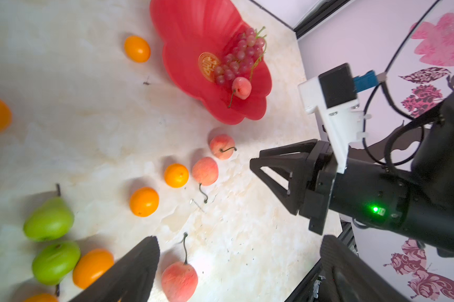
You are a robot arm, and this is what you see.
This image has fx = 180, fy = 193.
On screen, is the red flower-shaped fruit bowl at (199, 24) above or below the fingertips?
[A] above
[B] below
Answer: A
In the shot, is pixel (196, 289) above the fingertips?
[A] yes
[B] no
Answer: B
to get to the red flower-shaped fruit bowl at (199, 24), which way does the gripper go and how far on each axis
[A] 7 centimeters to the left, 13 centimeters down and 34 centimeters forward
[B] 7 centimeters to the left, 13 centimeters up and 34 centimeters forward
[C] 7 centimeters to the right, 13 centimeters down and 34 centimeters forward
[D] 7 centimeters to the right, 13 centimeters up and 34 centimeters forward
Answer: B
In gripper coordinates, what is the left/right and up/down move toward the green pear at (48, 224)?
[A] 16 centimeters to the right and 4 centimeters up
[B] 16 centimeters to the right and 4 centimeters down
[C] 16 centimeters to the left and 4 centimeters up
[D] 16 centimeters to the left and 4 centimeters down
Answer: D
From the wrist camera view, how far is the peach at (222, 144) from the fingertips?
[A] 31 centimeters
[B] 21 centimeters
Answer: B
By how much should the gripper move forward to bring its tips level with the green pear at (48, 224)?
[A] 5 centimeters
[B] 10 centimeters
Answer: A
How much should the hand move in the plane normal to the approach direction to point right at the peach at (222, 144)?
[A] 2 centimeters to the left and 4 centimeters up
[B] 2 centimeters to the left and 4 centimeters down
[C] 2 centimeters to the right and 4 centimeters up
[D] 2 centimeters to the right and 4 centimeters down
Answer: B
